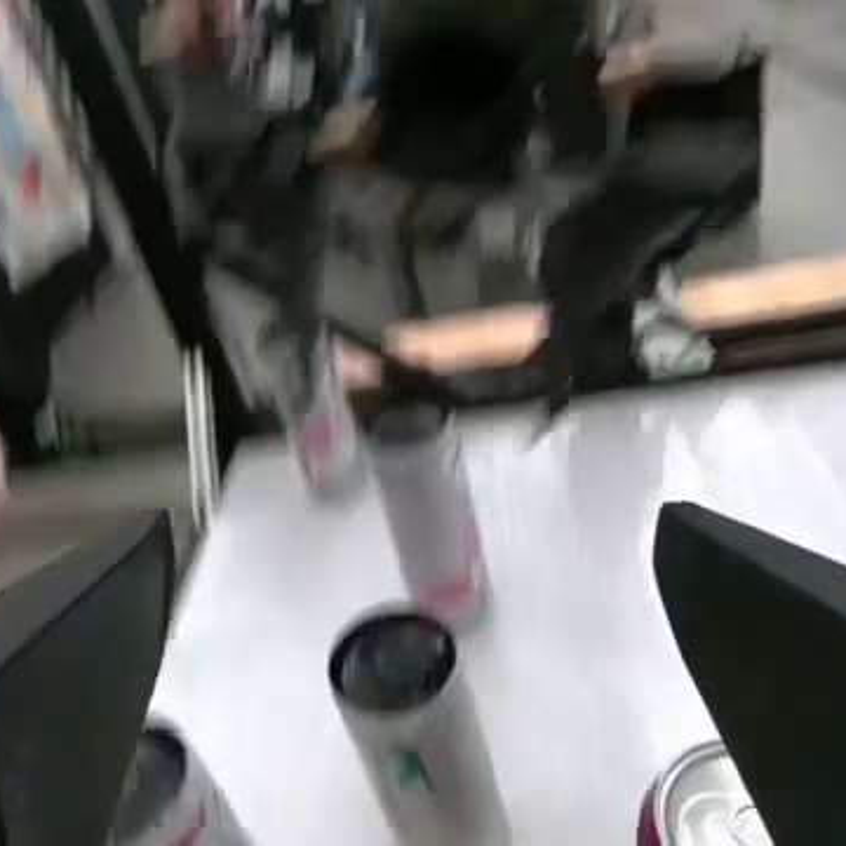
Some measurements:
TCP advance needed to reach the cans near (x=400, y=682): 154 millimetres
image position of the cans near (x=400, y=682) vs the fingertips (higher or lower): lower
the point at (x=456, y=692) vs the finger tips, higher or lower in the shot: lower
